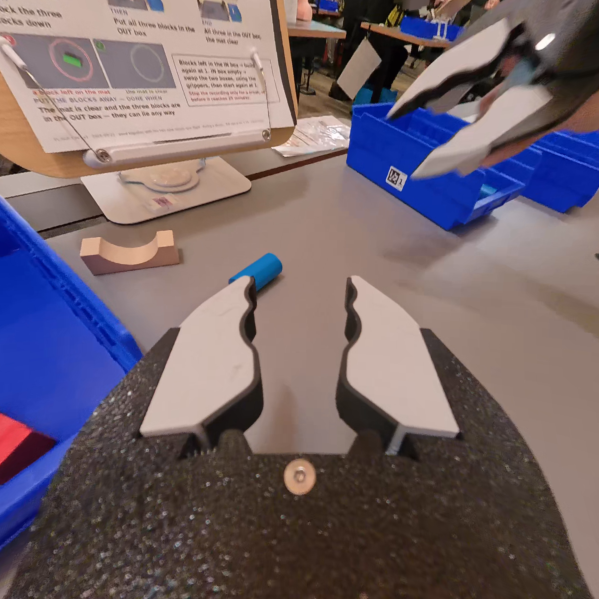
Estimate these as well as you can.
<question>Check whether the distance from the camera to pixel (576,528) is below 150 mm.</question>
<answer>No</answer>
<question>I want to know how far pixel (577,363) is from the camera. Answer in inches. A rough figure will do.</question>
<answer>Approximately 12 in</answer>
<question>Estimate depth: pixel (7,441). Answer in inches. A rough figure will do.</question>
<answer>Approximately 6 in</answer>
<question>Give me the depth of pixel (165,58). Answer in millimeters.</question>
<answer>Approximately 272 mm</answer>
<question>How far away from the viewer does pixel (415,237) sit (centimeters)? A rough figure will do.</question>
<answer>Approximately 42 cm</answer>
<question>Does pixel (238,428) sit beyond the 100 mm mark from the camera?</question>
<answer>No</answer>
